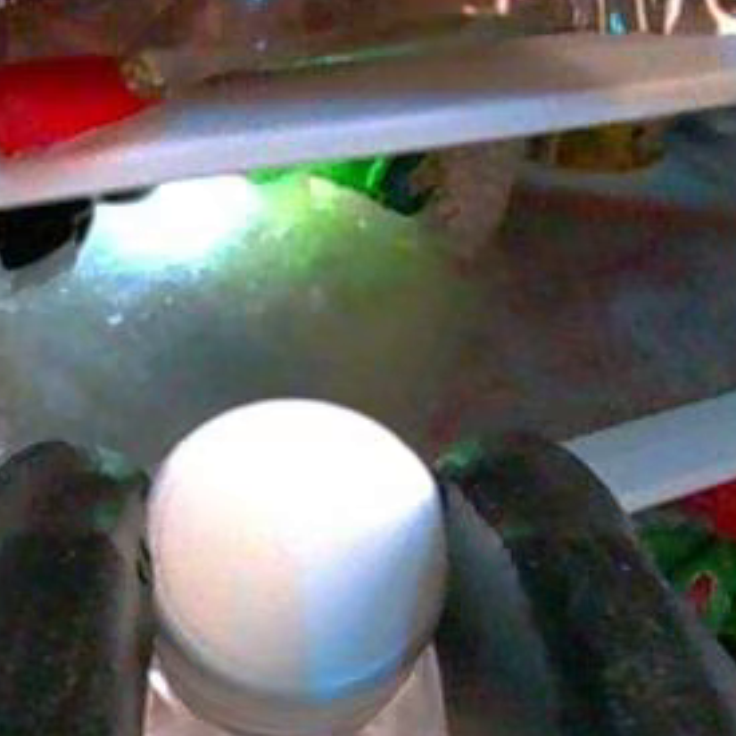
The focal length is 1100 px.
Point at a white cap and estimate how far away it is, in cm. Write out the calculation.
Position in the image: (295, 515)
Edges: (280, 403), (318, 730)
Span in the image = √((318 − 280)² + (730 − 403)²) = 329 px
Actual span ≈ 2.8 cm
Depth = focal length × actual span / span in the image = 1100 × 2.8 / 329 = 9.4 cm
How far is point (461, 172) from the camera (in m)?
0.512
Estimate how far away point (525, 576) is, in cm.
7.5
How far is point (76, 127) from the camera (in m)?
0.186
